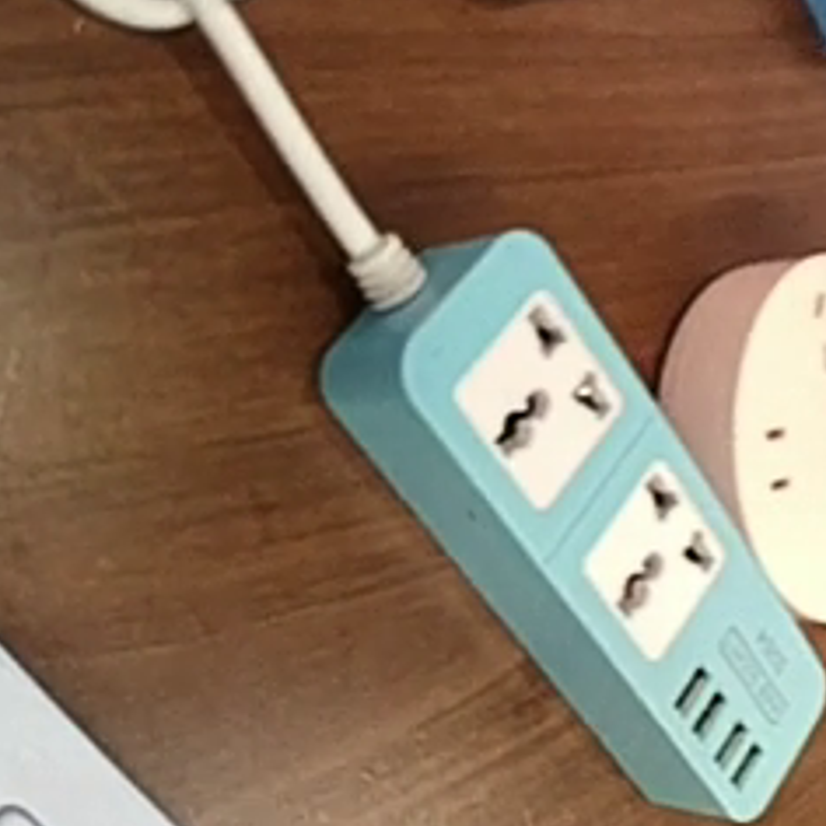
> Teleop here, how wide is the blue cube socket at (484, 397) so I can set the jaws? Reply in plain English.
From the image, the width of the blue cube socket at (484, 397) is estimated at 2 in.
